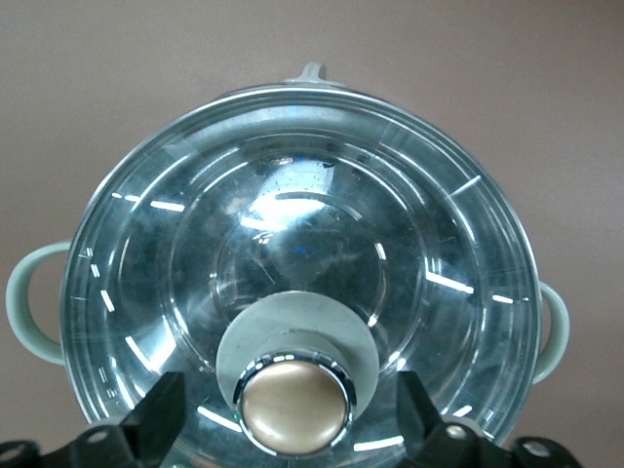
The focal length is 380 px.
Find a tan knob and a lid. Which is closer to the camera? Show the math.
Tan knob: pixel (295, 405), depth: about 13.6 cm
Lid: pixel (292, 224), depth: about 20.3 cm
Depths: 13.6 < 20.3
Closer to the camera: tan knob
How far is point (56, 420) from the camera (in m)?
0.340
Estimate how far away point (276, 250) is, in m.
0.206
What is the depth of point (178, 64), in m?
0.291
